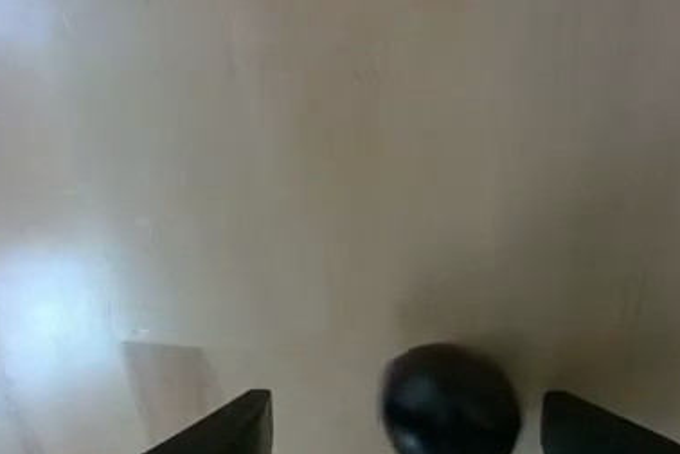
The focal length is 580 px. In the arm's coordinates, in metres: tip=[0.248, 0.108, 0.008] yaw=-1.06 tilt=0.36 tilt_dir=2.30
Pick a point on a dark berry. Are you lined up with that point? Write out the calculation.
Dark berry: at (450, 413)
Where the gripper would land: (410, 414)
Gap right in the picture ≈ 0.008 m
Gap up in the picture ≈ 0.001 m
Picture right, in the arm's axes = (cos(yaw), sin(yaw)) = (cos(-1.06), sin(-1.06)) = (0.489, -0.872)
Picture up, in the arm's axes = (-sin(yaw), cos(yaw)) = (0.872, 0.489)
Move = gap right × picture right + gap up × picture up = 0.008 × (0.489, -0.872) + 0.001 × (0.872, 0.489) = (0.005, -0.006) m
Goal = tip + move = (0.248, 0.108) + (0.005, -0.006) = (0.253, 0.102) m
Distance to move = √(0.005² + (-0.006)²) = 0.008 m
Lined up (within 0.02 m)? 0.008 < 0.02, so yes
